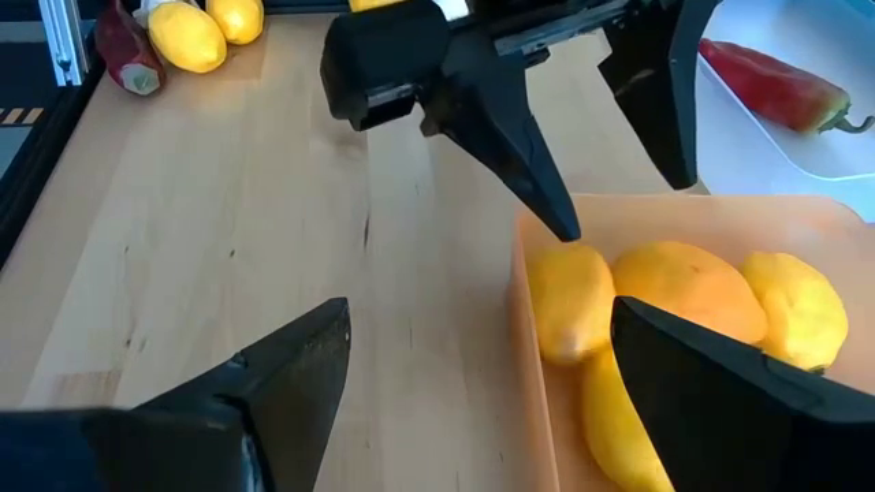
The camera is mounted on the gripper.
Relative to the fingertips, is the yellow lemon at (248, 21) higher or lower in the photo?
higher

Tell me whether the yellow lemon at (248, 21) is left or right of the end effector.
left

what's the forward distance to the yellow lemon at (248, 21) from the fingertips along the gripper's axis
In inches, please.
14.4

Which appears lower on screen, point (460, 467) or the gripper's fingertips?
point (460, 467)

